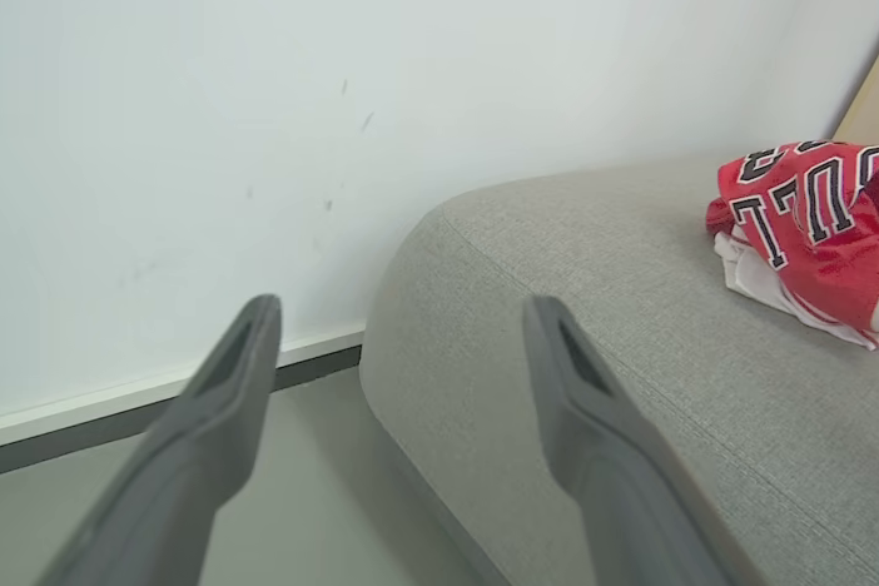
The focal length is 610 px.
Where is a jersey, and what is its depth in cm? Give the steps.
Position in the image: (815, 203)
Endpoints: (797, 143), (840, 324)
Size in pixels = sqrt((840 - 797)^2 + (324 - 143)^2) = 186 px
Real size: about 13.7 cm
Distance = focal length * real size / size in pixels = 610 * 13.7 / 186 = 44.9 cm
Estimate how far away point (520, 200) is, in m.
0.55
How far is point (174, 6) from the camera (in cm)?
45.4
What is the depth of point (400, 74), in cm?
60.9
